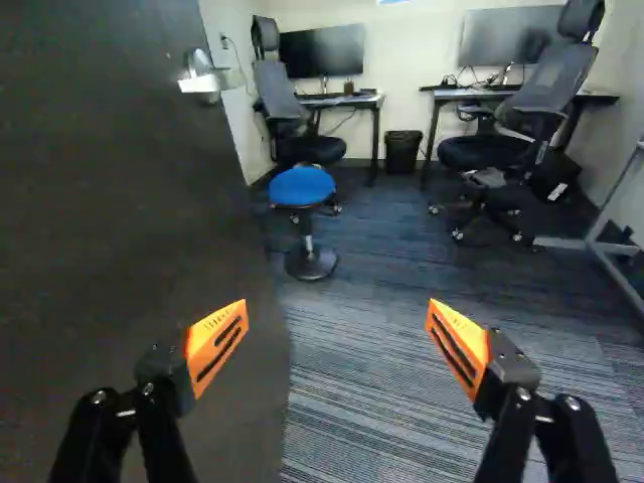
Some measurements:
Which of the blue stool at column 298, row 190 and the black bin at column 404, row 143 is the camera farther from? the black bin
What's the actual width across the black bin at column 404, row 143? about 31.1 cm
